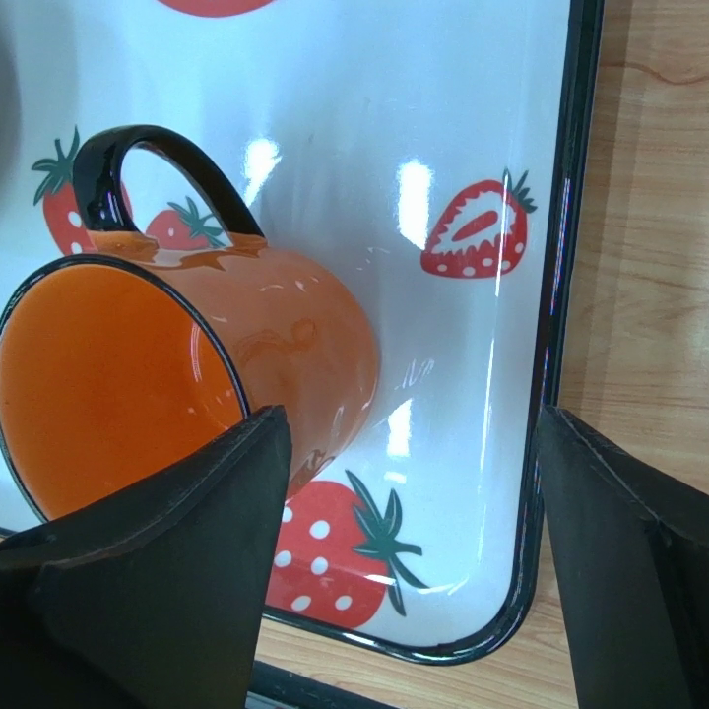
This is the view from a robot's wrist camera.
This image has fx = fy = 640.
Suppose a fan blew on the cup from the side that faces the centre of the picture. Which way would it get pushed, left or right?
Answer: left
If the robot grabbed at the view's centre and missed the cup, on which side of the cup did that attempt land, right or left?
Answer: right
